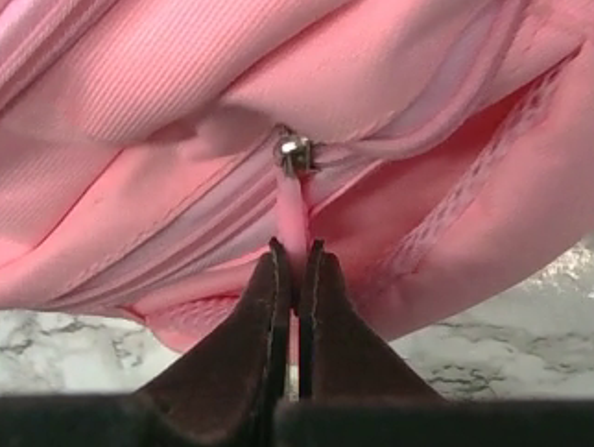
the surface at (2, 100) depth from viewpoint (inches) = 5.0
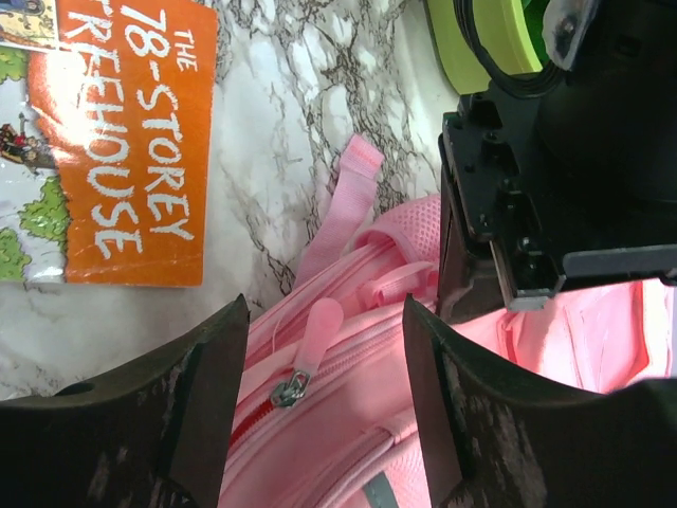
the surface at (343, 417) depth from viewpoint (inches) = 6.3
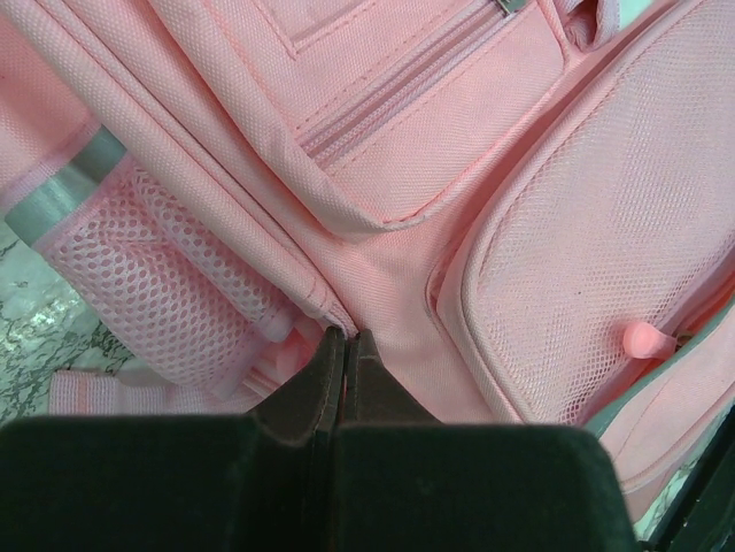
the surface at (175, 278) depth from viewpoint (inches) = 5.3
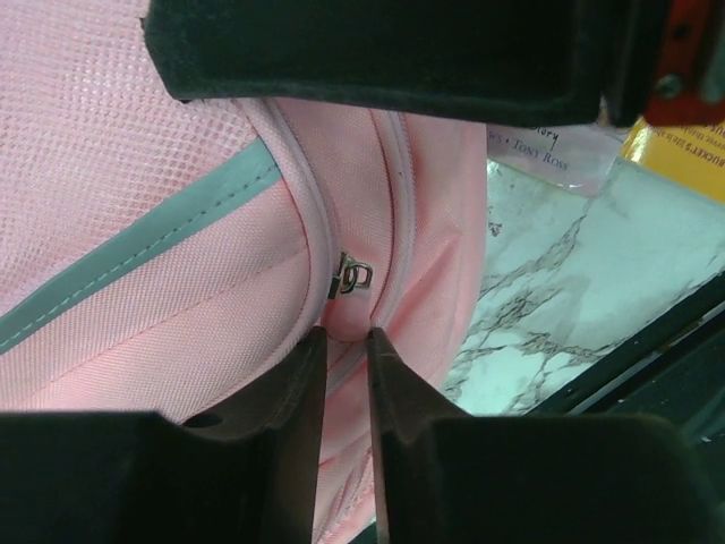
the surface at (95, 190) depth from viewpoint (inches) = 3.9
